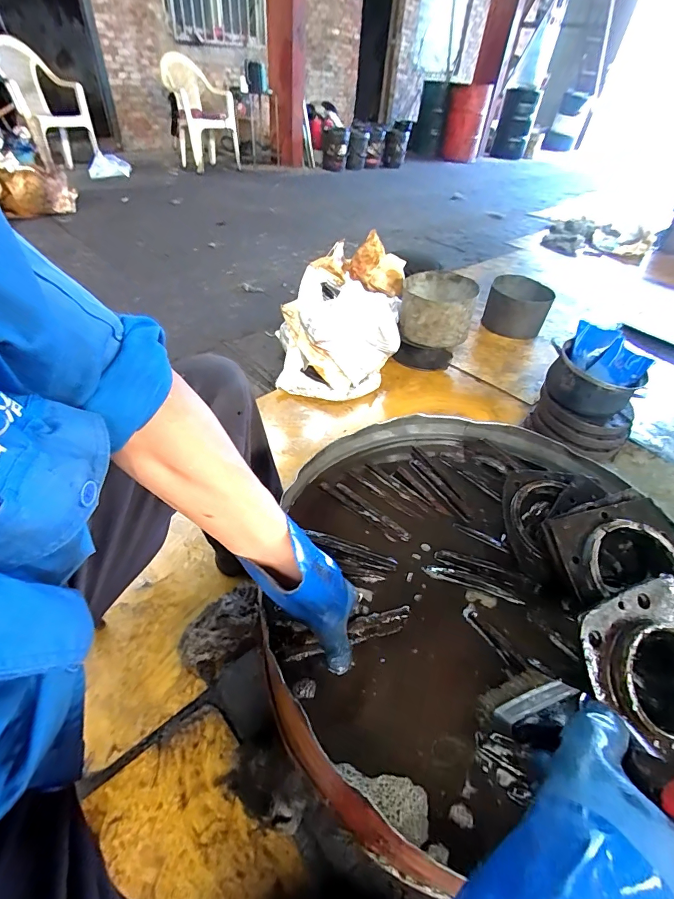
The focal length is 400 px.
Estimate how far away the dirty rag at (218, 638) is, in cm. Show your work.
Endpoints: (180, 659), (257, 592)
Real size ≈ 21.0 cm
Apparent size = √((257 - 180)² + (659 - 592)²) = 102 px
Distance = focal length · real size / apparent size = 400 · 21.0 / 102 = 82.4 cm
